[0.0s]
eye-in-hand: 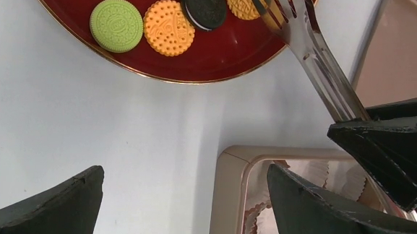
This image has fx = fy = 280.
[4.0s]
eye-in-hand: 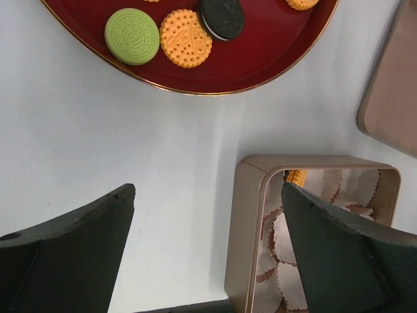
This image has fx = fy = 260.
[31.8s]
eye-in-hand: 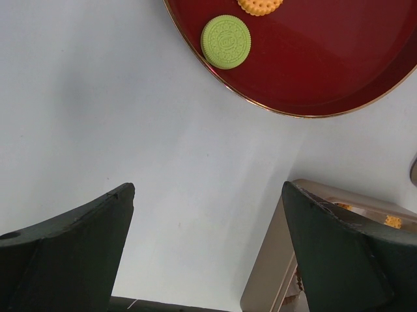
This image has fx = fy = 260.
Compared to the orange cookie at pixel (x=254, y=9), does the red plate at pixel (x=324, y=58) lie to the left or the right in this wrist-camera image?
right

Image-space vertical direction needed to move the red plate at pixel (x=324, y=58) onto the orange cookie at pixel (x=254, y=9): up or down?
up

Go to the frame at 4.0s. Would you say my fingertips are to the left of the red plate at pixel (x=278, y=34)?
yes

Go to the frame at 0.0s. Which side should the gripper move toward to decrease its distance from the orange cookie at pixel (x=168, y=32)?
left

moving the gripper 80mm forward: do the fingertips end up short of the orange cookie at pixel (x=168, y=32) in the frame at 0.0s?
yes

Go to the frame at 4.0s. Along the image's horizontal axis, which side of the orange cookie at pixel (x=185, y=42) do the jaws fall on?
right

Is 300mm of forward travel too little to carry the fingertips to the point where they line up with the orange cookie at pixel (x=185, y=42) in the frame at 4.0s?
no

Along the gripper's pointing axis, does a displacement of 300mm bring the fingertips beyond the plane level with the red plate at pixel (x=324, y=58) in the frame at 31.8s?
yes

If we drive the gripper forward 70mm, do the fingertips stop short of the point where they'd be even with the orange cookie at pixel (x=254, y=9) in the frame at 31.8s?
yes

